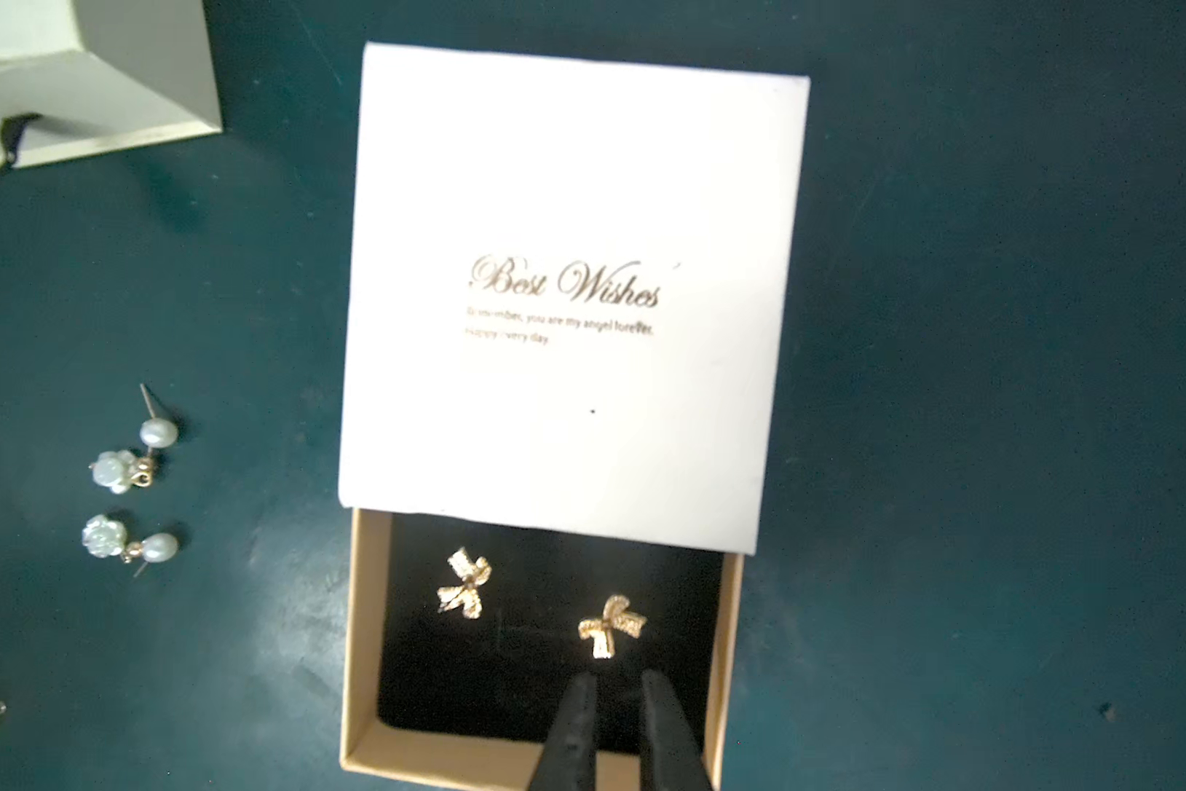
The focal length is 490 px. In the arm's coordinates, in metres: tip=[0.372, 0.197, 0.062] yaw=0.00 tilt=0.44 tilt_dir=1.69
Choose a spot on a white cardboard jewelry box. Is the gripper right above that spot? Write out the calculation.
White cardboard jewelry box: pixel (485, 766)
Spot straight below the gripper: (608, 638)
Error right in the image ≈ -0.030 m
Error up in the image ≈ -0.028 m
Image right, in the arm's axes = (cos(yaw), sin(yaw)) = (cos(0.00), sin(0.00)) = (1.000, 0.000)
Image up, in the arm's axes = (-sin(yaw), cos(yaw)) = (0.000, 1.000)
Move = error right × image right + error up × image up = -0.030 × (1.000, 0.000) + (-0.028) × (0.000, 1.000) = (-0.030, -0.028) m
Goal = tip + move = (0.372, 0.197) + (-0.030, -0.028) = (0.342, 0.169) m
Length of the move = √((-0.030)² + (-0.028)²) = 0.041 m
Lined up (within 0.02 m)? 0.041 ≥ 0.02, so no
